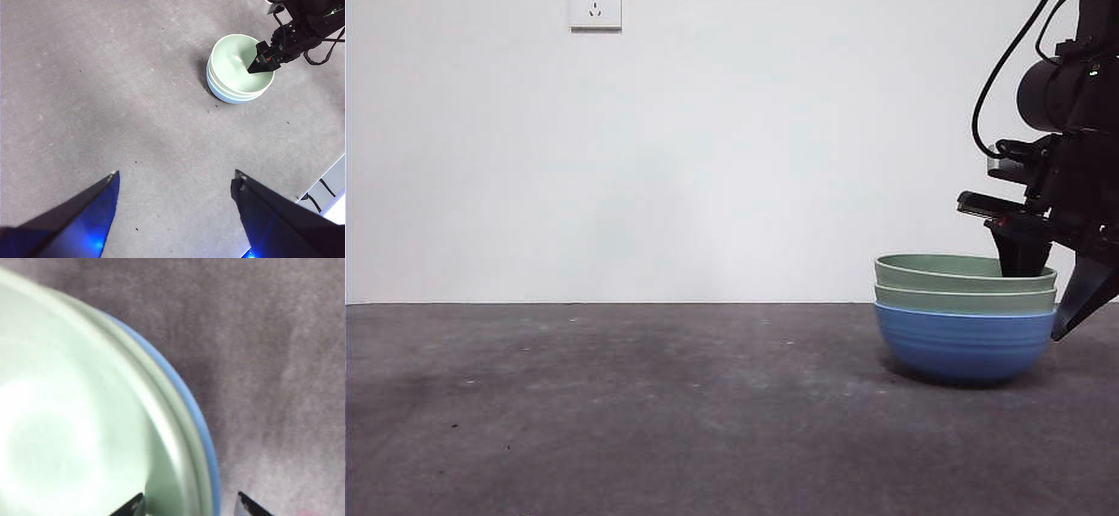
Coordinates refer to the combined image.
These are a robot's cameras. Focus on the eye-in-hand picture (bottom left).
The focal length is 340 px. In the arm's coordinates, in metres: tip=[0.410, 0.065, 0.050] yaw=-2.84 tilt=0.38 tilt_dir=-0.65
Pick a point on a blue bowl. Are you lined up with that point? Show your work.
Blue bowl: at (201, 430)
Going straight down, the gripper lands at: (190, 501)
Gap right in the picture ≈ 0.007 m
Gap up in the picture ≈ 0.029 m
Picture right, in the arm's axes = (cos(yaw), sin(yaw)) = (cos(-2.84), sin(-2.84)) = (-0.955, -0.297)
Picture up, in the arm's axes = (-sin(yaw), cos(yaw)) = (0.297, -0.955)
Move = gap right · picture right + gap up · picture up = 0.007 · (-0.955, -0.297) + 0.029 · (0.297, -0.955) = (0.002, -0.030) m
Target = tip + move = (0.410, 0.065) + (0.002, -0.030) = (0.412, 0.035) m
Distance to move = √(0.002² + (-0.030)²) = 0.030 m
Lined up (within 0.02 m)? 0.030 ≥ 0.02, so no
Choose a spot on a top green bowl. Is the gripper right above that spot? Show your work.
Top green bowl: at (42, 437)
Going straight down, the gripper lands at: (190, 501)
Gap right in the picture ≈ -0.061 m
Gap up in the picture ≈ 0.024 m
Picture right, in the arm's axes = (cos(yaw), sin(yaw)) = (cos(-2.84), sin(-2.84)) = (-0.955, -0.297)
Picture up, in the arm's axes = (-sin(yaw), cos(yaw)) = (0.297, -0.955)
Move = gap right · picture right + gap up · picture up = -0.061 · (-0.955, -0.297) + 0.024 · (0.297, -0.955) = (0.065, -0.005) m
Target = tip + move = (0.410, 0.065) + (0.065, -0.005) = (0.475, 0.060) m
Distance to move = √(0.065² + (-0.005)²) = 0.065 m
Lined up (within 0.02 m)? 0.065 ≥ 0.02, so no
